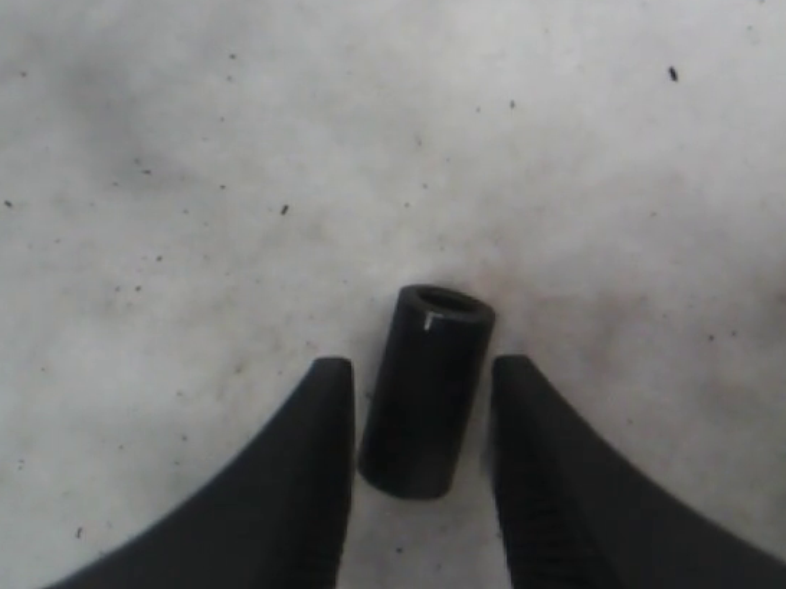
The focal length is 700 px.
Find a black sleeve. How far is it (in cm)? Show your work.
Location: (426, 395)
Opposite edges: (396, 495), (451, 290)
Span in the image = sqrt((451 - 396)**2 + (495 - 290)**2) = 212 px
Physical span ~ 3.7 cm
Depth = focal length * physical span / span in the image = 700 * 3.7 / 212 = 12.2 cm
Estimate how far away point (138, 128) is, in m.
0.133
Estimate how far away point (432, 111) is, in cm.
12.9
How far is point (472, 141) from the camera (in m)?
0.129
